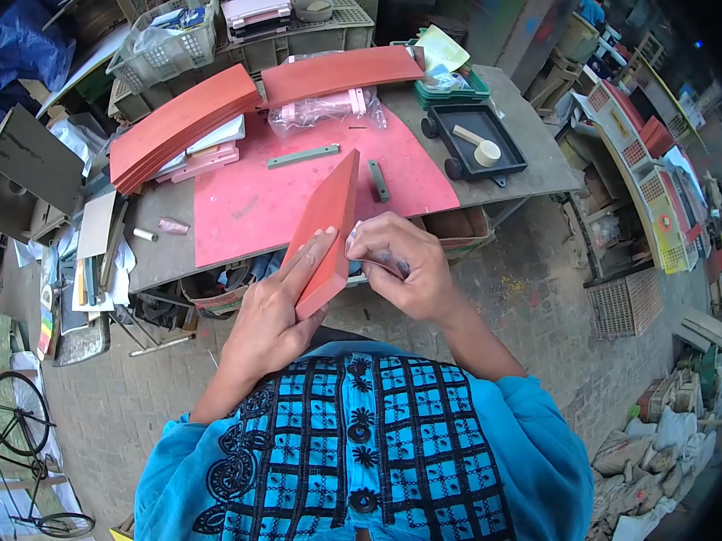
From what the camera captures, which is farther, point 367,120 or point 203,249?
point 367,120

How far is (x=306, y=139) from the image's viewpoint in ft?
2.109

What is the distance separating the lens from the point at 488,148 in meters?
0.583

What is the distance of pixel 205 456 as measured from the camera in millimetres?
163

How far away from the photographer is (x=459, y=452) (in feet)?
0.560

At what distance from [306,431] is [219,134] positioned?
2.023ft

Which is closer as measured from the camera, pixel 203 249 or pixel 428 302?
pixel 428 302

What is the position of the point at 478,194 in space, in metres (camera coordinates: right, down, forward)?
(0.300, -0.193, 0.641)

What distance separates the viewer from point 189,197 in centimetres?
59.1

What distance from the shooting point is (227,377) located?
9.18 inches

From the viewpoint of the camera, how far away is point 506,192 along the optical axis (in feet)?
2.147

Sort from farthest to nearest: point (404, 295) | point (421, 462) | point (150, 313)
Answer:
point (150, 313) → point (404, 295) → point (421, 462)

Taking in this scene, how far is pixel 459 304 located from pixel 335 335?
0.396 meters

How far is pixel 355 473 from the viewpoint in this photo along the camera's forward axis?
16.0 cm

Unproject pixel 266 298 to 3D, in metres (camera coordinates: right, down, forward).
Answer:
(-0.081, 0.024, 0.228)

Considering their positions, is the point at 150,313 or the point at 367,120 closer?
the point at 367,120

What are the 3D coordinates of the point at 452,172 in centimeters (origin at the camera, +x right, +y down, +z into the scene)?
(22.5, -24.0, 62.5)

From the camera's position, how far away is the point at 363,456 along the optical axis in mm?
176

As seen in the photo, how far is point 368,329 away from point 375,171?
80.4cm

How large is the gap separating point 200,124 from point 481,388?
69.8 centimetres

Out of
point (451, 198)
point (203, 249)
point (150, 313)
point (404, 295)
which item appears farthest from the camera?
point (150, 313)

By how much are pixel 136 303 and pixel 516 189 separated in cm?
170.2

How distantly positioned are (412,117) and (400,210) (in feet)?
1.009
